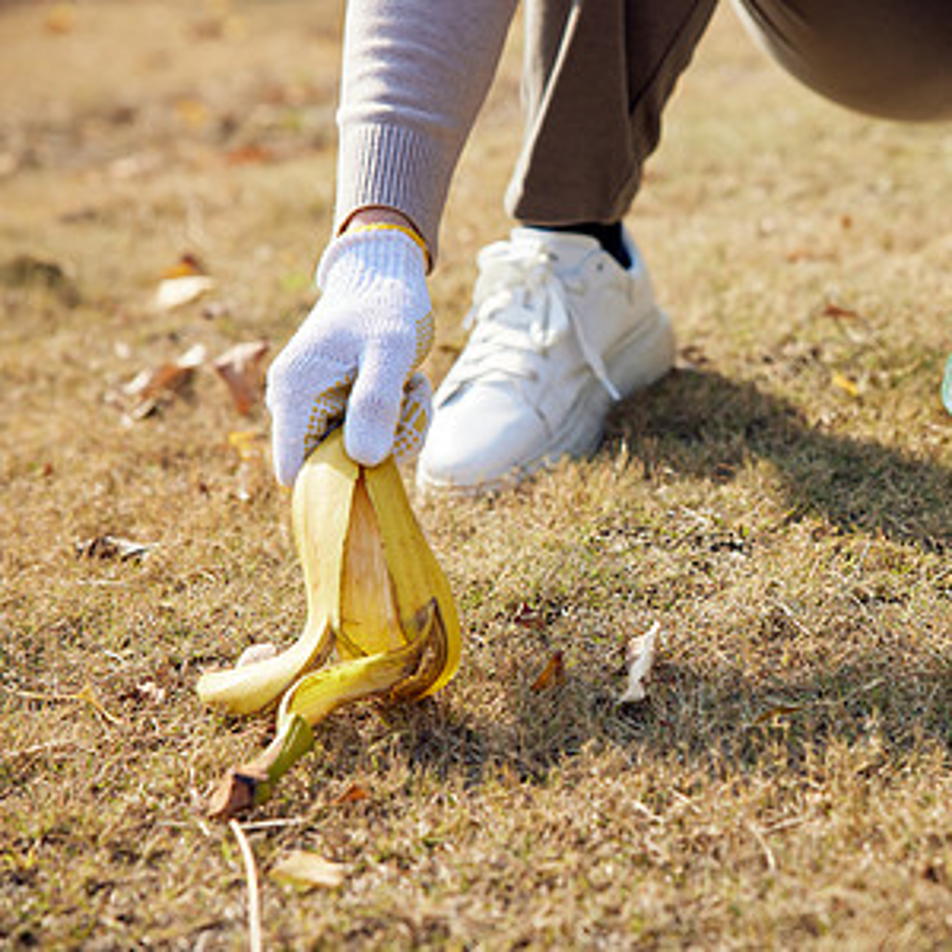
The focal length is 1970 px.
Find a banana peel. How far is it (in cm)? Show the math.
Pixel: (344, 620)
Edges: (236, 813), (401, 477)
Span in the image = √((401 - 236)² + (813 - 477)²) = 374 px
True span ≈ 21.1 cm
Distance from the camera = focal length × true span / span in the image = 1970 × 21.1 / 374 = 111.1 cm
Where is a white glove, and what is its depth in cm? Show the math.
Pixel: (357, 357)
Edges: (290, 483), (398, 230)
Span in the image = √((398 - 290)² + (483 - 230)²) = 275 px
True span ≈ 16.1 cm
Distance from the camera = focal length × true span / span in the image = 1970 × 16.1 / 275 = 115.3 cm
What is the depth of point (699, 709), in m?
1.138
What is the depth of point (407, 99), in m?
1.199
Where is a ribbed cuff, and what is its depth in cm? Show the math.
Pixel: (391, 176)
Edges: (341, 147), (445, 204)
Span in the image = √((445 - 341)² + (204 - 147)²) = 119 px
True span ≈ 7.3 cm
Distance from the camera = focal length × true span / span in the image = 1970 × 7.3 / 119 = 120.8 cm
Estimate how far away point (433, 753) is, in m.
1.115
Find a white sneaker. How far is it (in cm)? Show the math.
Pixel: (544, 360)
Edges: (442, 490), (629, 242)
Span in the image = √((629 - 442)² + (490 - 242)²) = 311 px
True span ≈ 23.3 cm
Distance from the camera = focal length × true span / span in the image = 1970 × 23.3 / 311 = 147.6 cm
